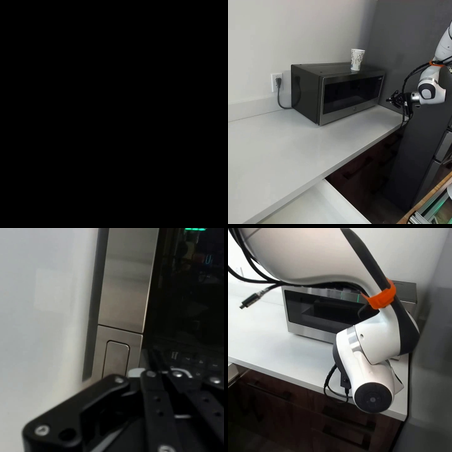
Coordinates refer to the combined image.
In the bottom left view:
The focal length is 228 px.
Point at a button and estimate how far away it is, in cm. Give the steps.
Position in the image: (115, 358)
Opposite edges: (105, 358), (127, 362)
Apparent span = sqrt((127 - 105)^2 + (362 - 358)^2) = 22 px
Actual span: about 3.0 cm
Distance from the camera = focal length * actual span / apparent span = 228 * 3.0 / 22 = 31.1 cm
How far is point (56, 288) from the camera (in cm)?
22.6
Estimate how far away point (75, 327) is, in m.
0.280
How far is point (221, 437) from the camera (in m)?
0.074
